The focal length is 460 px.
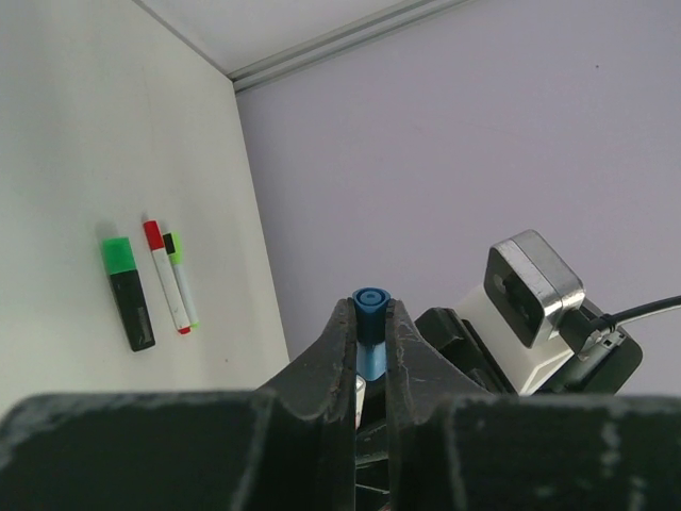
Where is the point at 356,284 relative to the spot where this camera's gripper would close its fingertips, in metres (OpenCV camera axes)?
(0.017, 0.029, 0.590)

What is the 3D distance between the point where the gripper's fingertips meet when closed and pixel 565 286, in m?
0.094

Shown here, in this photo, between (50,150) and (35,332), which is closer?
(35,332)

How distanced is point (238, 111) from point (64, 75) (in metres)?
0.409

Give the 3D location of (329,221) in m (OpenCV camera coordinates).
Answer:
(-0.017, -0.056, 0.764)

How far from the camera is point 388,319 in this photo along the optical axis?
0.123m

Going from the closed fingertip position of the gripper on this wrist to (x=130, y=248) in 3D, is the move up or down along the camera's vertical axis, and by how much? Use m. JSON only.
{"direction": "up", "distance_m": 0.025}

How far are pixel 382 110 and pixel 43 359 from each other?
23.05 inches

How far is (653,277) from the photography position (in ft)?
1.964

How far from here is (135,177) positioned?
1.634 ft

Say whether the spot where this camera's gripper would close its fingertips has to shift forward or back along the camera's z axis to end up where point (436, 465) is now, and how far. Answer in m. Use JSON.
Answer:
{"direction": "back", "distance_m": 0.118}

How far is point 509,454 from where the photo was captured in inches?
1.20

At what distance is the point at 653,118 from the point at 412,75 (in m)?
0.366

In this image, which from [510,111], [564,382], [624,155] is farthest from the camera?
[510,111]

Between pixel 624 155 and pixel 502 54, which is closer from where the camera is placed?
pixel 624 155

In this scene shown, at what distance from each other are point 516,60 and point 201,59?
48.2 centimetres

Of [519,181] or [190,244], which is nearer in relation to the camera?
[190,244]

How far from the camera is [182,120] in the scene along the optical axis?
0.611 metres

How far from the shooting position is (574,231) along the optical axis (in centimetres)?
63.8

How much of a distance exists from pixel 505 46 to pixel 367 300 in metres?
0.699

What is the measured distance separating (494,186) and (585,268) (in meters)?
0.179

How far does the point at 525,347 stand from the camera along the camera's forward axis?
0.693 feet

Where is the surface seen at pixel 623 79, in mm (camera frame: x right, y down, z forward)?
(414, -258, 633)

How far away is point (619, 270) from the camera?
614 mm

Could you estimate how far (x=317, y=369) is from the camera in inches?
3.56

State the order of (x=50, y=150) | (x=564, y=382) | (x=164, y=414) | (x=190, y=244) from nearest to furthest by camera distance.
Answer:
(x=164, y=414), (x=564, y=382), (x=50, y=150), (x=190, y=244)

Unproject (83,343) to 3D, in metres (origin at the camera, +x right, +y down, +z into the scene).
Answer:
(-0.206, 0.071, 0.383)
